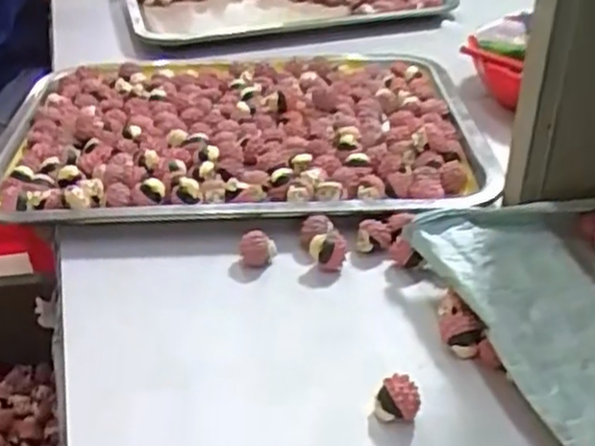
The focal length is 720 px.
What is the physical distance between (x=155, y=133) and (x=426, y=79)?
9.61 inches

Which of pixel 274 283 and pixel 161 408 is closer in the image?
pixel 161 408

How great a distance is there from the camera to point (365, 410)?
333mm

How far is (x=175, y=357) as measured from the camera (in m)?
0.39

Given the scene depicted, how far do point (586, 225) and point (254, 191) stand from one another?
203 millimetres

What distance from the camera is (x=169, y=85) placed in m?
0.62

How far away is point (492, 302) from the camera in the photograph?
0.35 meters

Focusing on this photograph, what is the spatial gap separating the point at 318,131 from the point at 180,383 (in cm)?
24.0

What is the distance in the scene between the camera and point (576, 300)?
1.240ft

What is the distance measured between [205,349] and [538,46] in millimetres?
248

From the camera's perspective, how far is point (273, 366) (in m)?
0.36

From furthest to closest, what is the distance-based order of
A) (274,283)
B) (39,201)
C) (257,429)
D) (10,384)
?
(10,384) > (39,201) > (274,283) > (257,429)

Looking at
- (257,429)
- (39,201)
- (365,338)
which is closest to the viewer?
(257,429)

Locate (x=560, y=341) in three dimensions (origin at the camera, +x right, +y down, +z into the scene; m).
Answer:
(0.123, 0.056, 0.343)

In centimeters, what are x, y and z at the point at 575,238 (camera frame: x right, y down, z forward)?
(15.6, 0.9, 41.3)

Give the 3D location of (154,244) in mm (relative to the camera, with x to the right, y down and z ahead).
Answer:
(-90, 14, 451)

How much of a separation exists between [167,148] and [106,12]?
0.45 m

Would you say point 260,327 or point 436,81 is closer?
point 260,327

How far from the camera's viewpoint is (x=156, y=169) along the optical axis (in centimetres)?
49.5

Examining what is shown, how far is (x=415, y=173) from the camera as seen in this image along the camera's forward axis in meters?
0.49

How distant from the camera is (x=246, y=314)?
1.314 feet

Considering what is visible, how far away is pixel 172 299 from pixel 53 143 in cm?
18.5

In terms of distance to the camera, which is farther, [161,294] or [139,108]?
[139,108]
